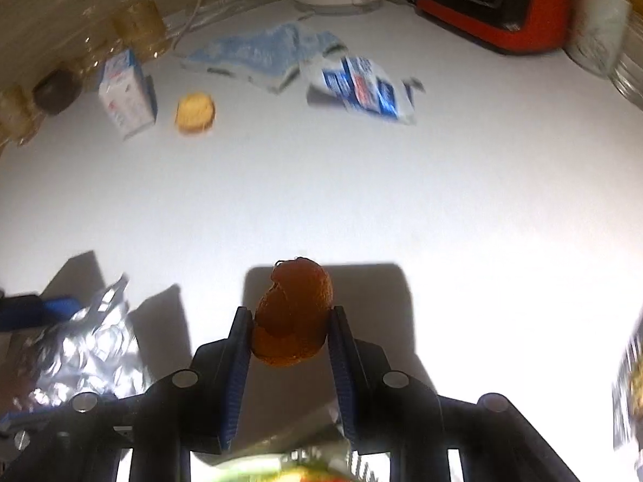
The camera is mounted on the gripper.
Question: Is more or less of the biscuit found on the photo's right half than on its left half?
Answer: less

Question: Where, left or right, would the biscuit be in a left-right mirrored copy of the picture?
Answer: right

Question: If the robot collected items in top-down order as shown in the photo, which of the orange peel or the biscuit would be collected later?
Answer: the orange peel

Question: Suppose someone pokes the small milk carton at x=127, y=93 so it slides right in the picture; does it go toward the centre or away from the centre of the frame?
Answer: toward the centre

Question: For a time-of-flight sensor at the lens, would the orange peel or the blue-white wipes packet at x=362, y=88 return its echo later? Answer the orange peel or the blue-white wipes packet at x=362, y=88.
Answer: the blue-white wipes packet

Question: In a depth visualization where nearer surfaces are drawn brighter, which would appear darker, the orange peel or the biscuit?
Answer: the biscuit

